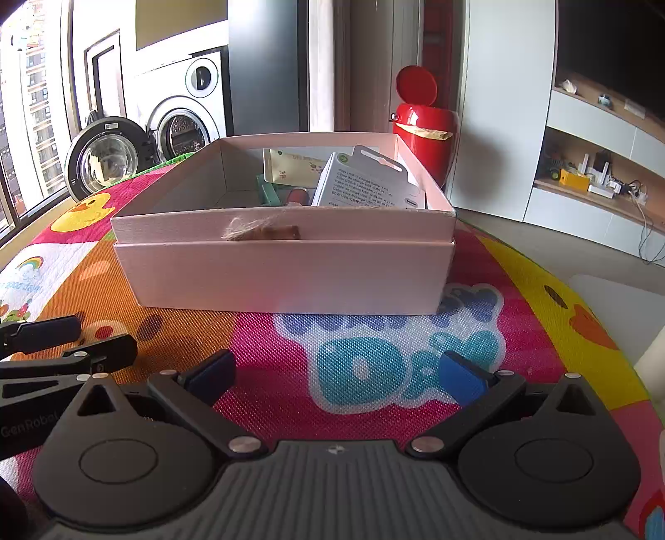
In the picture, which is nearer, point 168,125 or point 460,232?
point 460,232

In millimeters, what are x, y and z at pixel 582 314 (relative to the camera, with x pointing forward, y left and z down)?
(200, -208, 29)

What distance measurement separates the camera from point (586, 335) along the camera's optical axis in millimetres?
172

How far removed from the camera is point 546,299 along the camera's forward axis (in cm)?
20.1

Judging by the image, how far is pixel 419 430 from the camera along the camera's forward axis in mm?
124

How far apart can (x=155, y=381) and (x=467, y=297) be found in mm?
183

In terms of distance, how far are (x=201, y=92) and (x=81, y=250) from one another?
1.175 meters

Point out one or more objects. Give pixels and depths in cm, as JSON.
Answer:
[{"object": "pink box", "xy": [287, 266], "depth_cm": 16.1}, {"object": "cream pouch", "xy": [295, 166], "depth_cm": 24.6}, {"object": "red bin", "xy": [424, 129], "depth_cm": 97.9}]

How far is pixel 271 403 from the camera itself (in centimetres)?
13.7

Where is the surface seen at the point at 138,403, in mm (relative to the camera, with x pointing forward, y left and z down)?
(71, 58, 36)

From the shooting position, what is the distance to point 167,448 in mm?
49

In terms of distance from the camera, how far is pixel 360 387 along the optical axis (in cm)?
14.4

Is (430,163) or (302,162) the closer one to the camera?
(302,162)

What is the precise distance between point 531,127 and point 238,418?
5.370 feet

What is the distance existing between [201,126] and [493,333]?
143.9 centimetres

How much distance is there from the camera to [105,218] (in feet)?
1.019

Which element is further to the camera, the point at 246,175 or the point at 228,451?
the point at 246,175

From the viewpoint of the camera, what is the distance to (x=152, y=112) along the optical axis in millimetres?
1180
